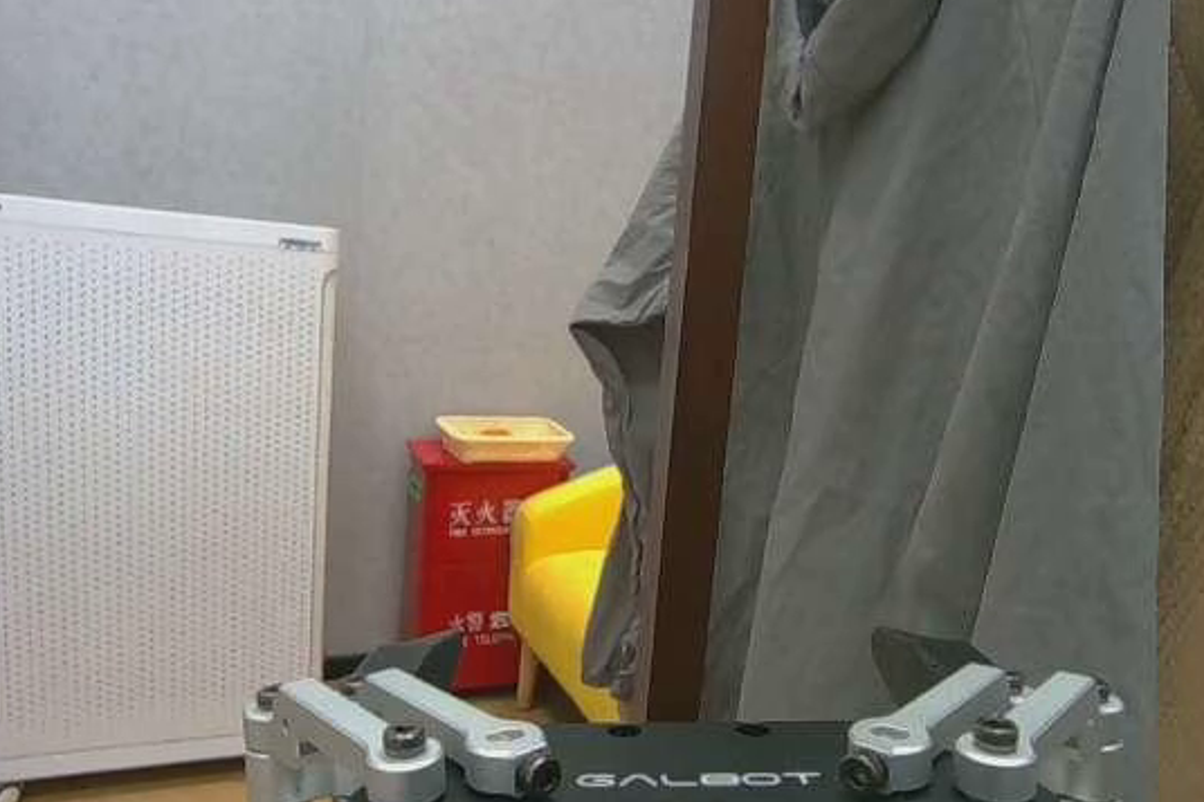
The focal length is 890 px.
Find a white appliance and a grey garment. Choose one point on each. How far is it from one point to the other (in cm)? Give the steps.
White appliance: pixel (153, 347), depth ≈ 141.6 cm
Grey garment: pixel (906, 340), depth ≈ 43.1 cm
Difference in the image plane ≈ 90.2 cm
Depth difference = 141.6 - 43.1 = 98.5 cm
Straight-line distance = √(difference in the image plane² + depth difference²) = √(90.2² + 98.5²) = 133.6 cm
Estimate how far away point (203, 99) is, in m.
1.700
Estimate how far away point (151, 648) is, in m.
1.497
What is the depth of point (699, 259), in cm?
53.6
